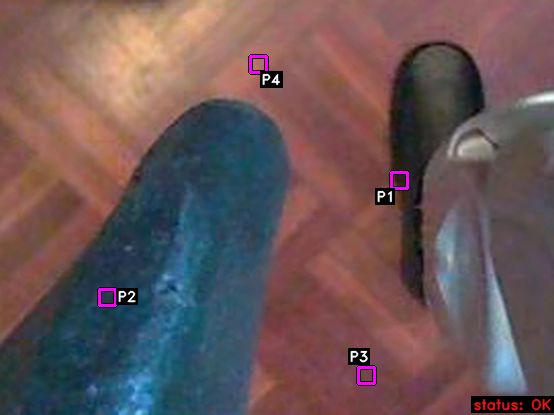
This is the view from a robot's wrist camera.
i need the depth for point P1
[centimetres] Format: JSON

{"value_cm": 63.1}

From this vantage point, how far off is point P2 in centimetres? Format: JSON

{"value_cm": 6.7}

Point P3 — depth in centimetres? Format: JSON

{"value_cm": 66.5}

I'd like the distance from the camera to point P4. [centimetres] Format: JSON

{"value_cm": 63.9}

